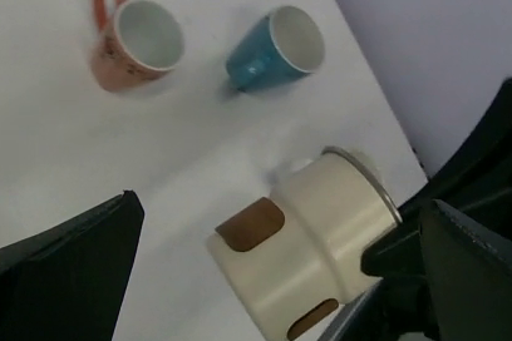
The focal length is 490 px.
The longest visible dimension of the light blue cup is 11.5 cm.
